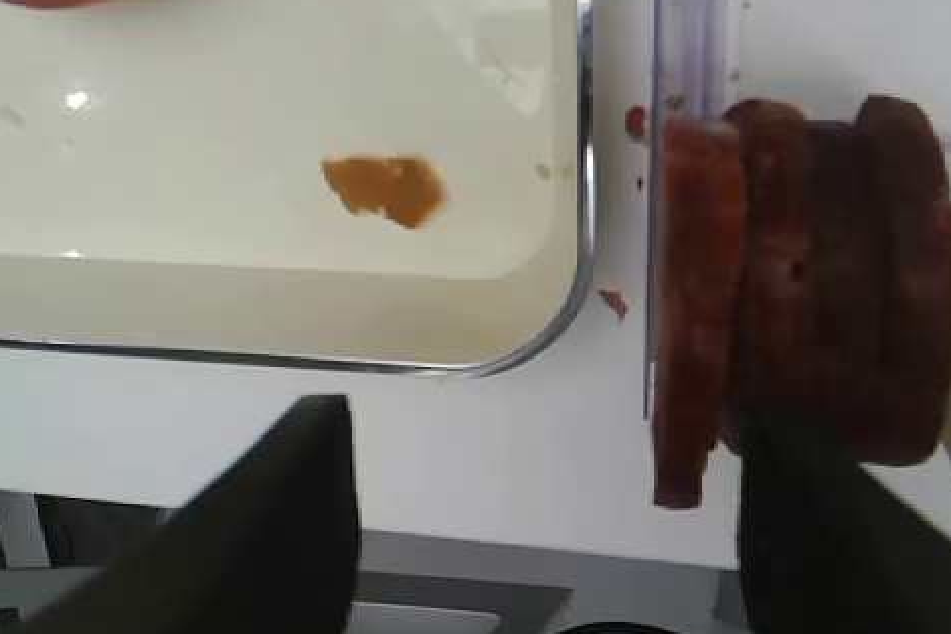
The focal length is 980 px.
When adding a border on one side to centre the tray @ <110, 183>, which side gets the border, left or right?
A: right B: left
B
If you had to point to where the tray @ <110, 183> isn't, would you point left or right of centre?
A: left B: right
B
